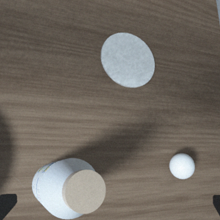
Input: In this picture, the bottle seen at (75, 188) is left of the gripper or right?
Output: left
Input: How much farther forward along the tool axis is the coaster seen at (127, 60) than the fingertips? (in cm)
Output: 31.0
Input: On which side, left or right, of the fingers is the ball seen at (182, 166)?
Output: right
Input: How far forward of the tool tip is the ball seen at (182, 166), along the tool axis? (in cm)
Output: 24.8
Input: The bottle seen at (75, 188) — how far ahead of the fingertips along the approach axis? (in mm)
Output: 58
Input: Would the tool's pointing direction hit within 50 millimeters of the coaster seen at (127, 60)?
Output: Nope
